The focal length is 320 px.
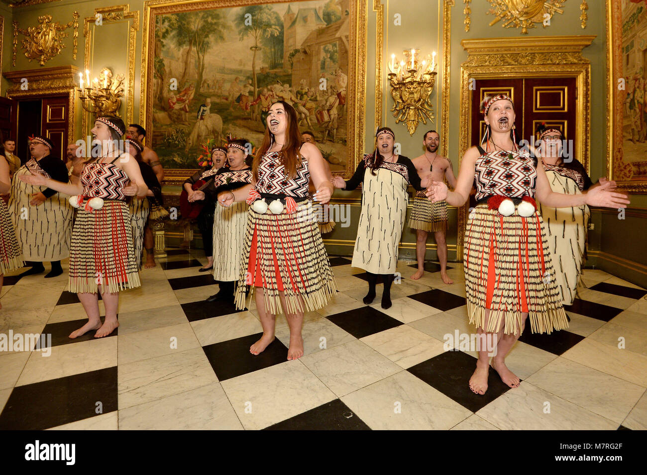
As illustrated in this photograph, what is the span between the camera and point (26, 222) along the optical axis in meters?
3.93

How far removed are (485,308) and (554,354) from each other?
99cm

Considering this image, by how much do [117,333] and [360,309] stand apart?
6.57 ft

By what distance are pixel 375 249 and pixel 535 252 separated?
5.17 feet

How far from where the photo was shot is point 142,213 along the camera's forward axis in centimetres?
378

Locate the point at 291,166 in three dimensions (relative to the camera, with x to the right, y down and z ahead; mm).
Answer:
(-186, -412, 1854)

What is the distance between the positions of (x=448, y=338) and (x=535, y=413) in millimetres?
844

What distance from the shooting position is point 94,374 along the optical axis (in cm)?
185

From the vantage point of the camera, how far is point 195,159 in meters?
6.38

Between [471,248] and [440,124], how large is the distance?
434 cm

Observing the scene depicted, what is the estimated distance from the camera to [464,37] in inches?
208

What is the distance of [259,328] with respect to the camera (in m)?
2.57

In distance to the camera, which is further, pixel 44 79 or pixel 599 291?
pixel 44 79

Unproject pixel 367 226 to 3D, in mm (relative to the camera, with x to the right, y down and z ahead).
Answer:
(426, -107, 3133)

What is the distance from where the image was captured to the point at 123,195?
7.38 feet

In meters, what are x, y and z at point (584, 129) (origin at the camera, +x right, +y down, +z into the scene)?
(4.10, -1.70, 5.03)

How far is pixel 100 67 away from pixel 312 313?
7.08m

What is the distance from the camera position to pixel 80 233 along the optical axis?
2248mm

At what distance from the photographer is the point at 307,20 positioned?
582cm

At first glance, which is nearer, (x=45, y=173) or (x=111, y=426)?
(x=111, y=426)

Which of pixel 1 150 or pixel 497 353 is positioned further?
pixel 1 150

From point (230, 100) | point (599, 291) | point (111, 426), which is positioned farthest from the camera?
point (230, 100)

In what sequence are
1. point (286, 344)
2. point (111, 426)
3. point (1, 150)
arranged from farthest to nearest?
point (1, 150) > point (286, 344) > point (111, 426)
